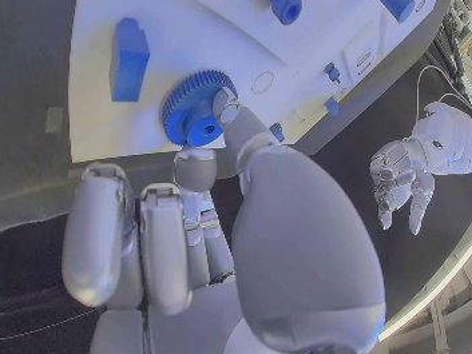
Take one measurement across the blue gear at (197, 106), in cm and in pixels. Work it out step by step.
Physical size ≈ 5.1 cm
Edge pixels: (181, 145), (213, 70)
Size in the image = √((213 - 181)² + (145 - 70)²) = 82 px
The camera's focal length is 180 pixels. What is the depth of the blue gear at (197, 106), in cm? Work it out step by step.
Distance = focal length · physical size / size in the image = 180 · 5.1 / 82 = 11.2 cm
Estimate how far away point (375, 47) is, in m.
0.186
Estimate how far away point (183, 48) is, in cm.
8.9
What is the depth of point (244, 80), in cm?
14.1
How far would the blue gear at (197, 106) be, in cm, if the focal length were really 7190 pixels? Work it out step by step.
Distance = focal length · physical size / size in the image = 7190 · 5.1 / 82 = 447.2 cm
